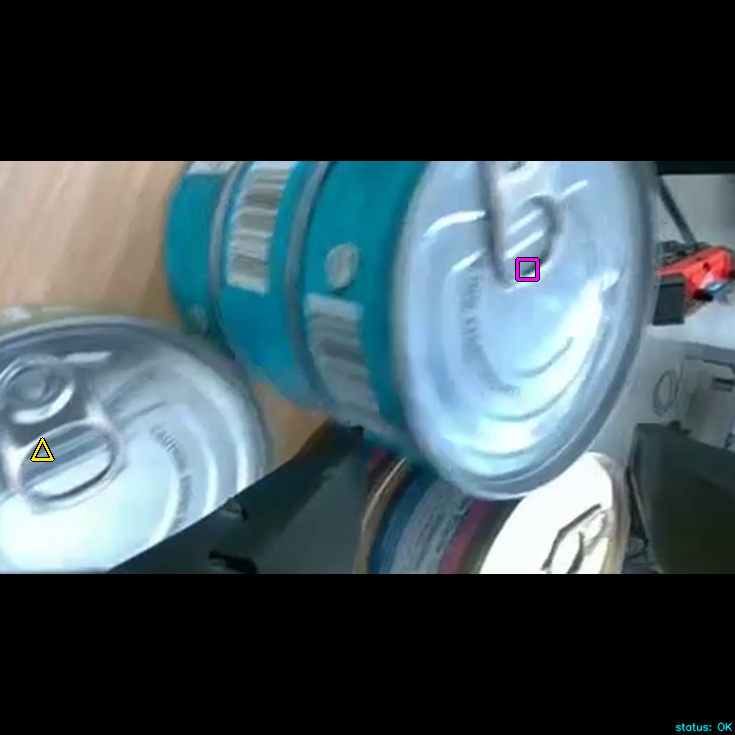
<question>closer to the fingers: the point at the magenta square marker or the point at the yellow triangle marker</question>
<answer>the point at the magenta square marker</answer>
